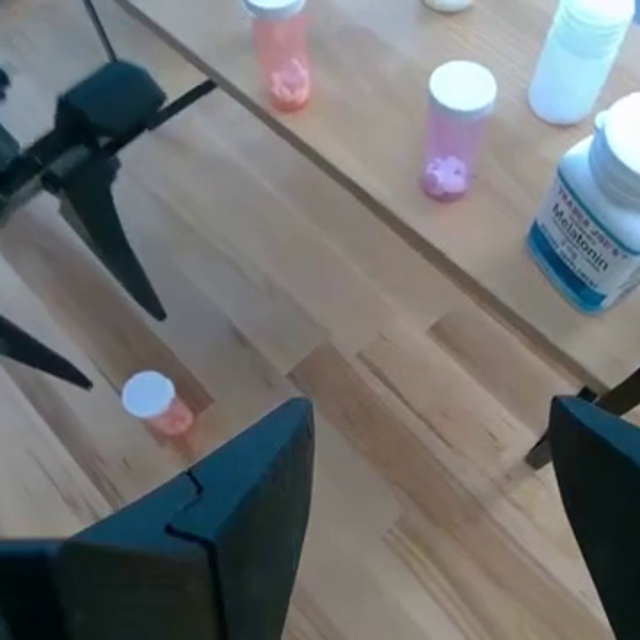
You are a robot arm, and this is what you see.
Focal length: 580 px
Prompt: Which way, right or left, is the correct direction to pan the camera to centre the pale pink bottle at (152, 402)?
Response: left

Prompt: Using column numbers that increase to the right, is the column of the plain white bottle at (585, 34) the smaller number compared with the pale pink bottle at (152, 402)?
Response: no

